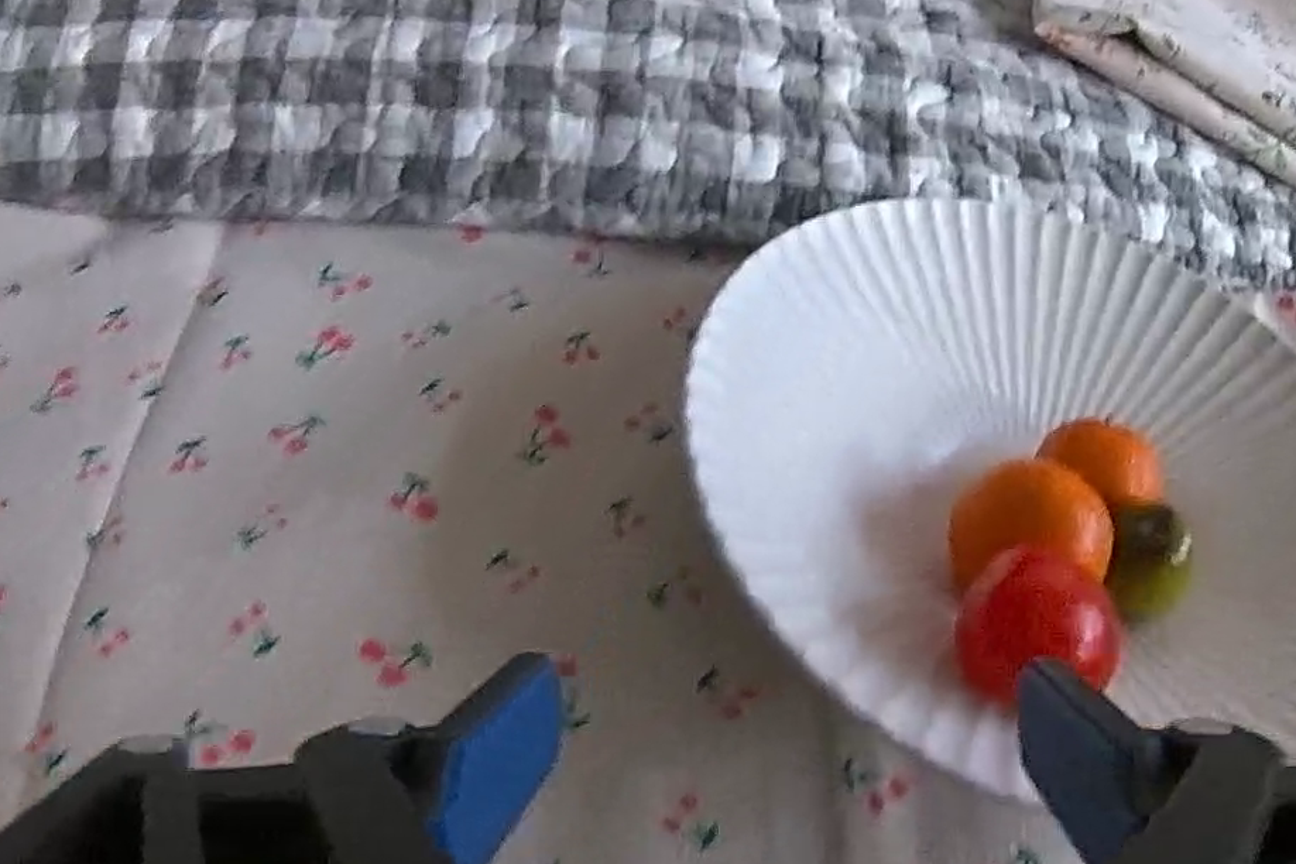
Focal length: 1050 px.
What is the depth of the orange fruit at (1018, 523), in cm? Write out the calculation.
True span ~ 4.0 cm
Edge pixels: (949, 528), (1109, 518)
Span in the image = sqrt((1109 - 949)**2 + (528 - 518)**2) = 160 px
Depth = focal length * true span / span in the image = 1050 * 4.0 / 160 = 26.2 cm
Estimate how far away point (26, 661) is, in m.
0.20
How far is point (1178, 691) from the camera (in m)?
0.24
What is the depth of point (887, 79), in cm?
36.3
